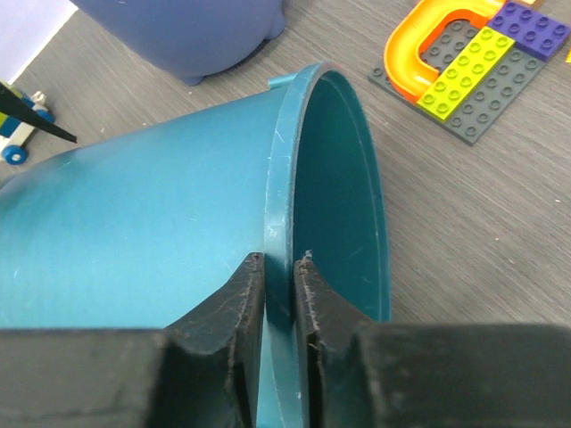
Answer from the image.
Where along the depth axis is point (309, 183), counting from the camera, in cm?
27.7 cm.
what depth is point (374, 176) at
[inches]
11.1 in.
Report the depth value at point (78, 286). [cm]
18.5 cm.
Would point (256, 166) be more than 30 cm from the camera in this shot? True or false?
False.
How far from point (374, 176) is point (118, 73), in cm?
42.7 cm.
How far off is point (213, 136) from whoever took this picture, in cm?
18.6 cm.
